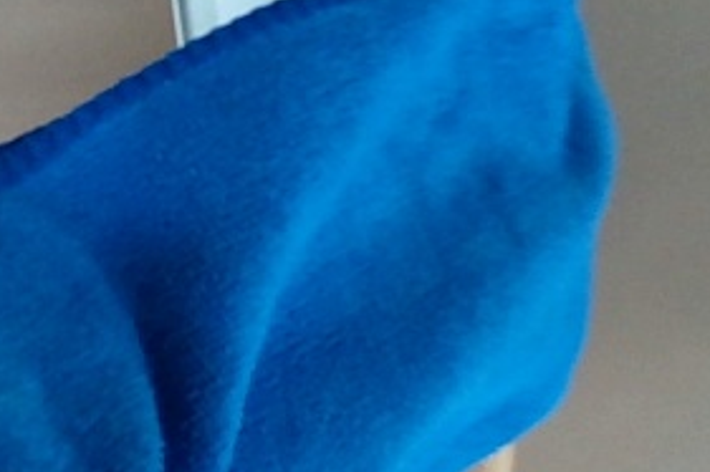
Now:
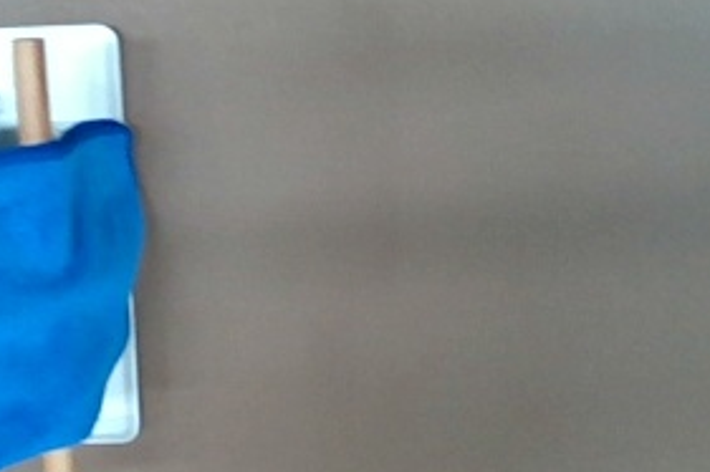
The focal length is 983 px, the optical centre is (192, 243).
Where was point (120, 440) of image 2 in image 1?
hidden
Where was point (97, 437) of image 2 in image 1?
hidden
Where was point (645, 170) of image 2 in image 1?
out of view
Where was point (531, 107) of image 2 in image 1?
out of view
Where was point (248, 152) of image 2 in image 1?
out of view
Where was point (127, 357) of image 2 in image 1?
hidden
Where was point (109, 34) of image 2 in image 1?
out of view
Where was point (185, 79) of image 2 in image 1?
out of view
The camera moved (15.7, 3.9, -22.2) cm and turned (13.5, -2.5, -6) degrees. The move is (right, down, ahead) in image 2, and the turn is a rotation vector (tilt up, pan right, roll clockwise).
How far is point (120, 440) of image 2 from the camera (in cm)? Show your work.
Match in image 1: hidden, so can't triangulate
Depth ≈ 57.9 cm
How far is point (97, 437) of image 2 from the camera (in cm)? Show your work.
Match in image 1: hidden, so can't triangulate
Depth ≈ 57.8 cm
